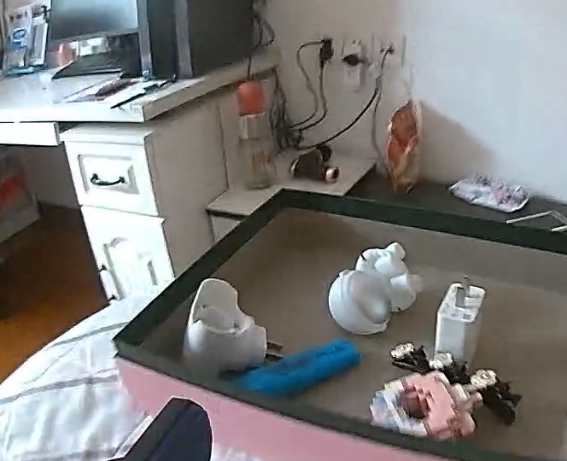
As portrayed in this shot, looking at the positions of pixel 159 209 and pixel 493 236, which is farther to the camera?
pixel 159 209

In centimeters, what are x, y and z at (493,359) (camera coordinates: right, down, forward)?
(14.2, 9.0, 33.6)

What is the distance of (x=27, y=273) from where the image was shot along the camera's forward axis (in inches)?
77.30

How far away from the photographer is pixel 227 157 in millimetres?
1326

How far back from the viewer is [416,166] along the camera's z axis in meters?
1.324

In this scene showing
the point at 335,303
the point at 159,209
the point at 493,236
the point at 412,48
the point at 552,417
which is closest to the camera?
the point at 552,417

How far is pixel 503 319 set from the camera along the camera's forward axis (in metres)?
0.372

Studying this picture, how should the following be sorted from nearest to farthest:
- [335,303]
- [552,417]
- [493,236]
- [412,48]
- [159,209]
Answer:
[552,417], [335,303], [493,236], [159,209], [412,48]

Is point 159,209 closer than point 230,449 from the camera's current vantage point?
No

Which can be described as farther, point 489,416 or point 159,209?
point 159,209

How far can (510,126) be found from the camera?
1.206 m

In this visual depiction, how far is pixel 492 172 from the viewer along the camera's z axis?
4.196 feet

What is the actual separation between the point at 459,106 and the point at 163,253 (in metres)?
0.805

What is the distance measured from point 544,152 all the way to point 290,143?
2.289 ft

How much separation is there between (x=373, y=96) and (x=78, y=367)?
1.135 metres

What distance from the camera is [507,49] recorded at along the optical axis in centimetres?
113.1

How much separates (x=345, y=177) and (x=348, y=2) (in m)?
0.461

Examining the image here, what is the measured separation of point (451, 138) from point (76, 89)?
3.351ft

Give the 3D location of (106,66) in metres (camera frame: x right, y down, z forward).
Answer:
(-0.566, -0.493, 1.508)

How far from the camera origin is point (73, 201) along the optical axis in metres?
2.268

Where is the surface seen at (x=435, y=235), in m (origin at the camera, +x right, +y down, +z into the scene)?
(0.127, 0.004, 0.428)

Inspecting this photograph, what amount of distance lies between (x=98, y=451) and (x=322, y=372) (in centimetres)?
16.0

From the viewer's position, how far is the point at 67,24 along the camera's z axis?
159.1cm
